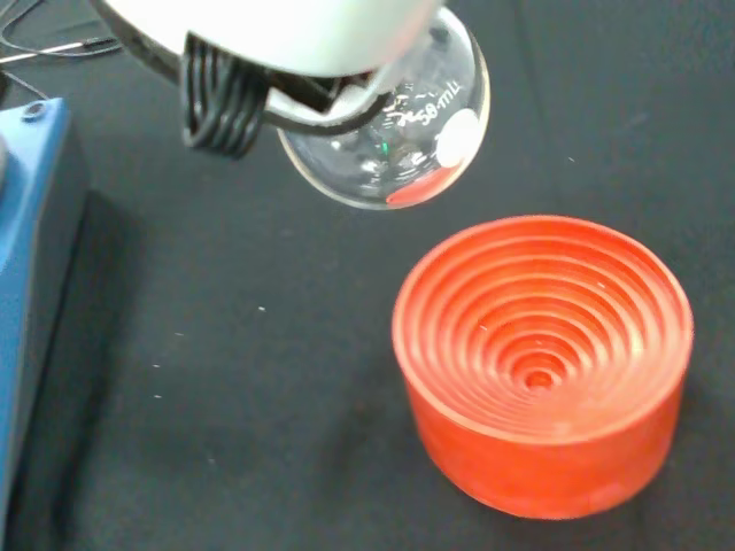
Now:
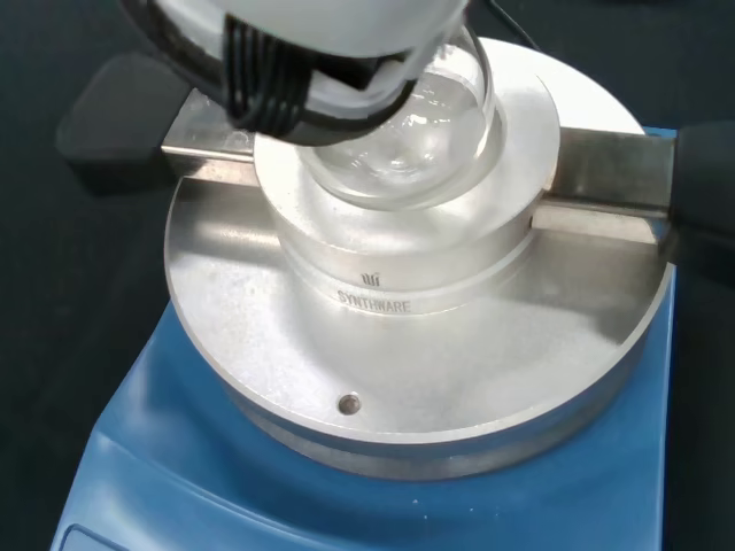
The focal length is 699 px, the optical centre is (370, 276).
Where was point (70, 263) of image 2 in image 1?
out of view
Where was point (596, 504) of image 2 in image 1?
out of view
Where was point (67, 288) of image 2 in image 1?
out of view
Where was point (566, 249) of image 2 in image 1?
out of view
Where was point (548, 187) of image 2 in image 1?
out of view
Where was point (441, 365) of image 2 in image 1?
out of view
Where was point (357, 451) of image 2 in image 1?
out of view
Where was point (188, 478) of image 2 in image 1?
out of view
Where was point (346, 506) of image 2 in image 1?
out of view
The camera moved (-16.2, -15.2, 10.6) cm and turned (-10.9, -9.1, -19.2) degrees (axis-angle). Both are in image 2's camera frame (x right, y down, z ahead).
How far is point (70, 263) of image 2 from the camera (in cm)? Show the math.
Same point in image 1: out of view, so can't triangulate
Estimated depth ≈ 31.0 cm
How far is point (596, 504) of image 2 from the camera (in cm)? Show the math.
Same point in image 1: out of view, so can't triangulate
Estimated depth ≈ 18.3 cm
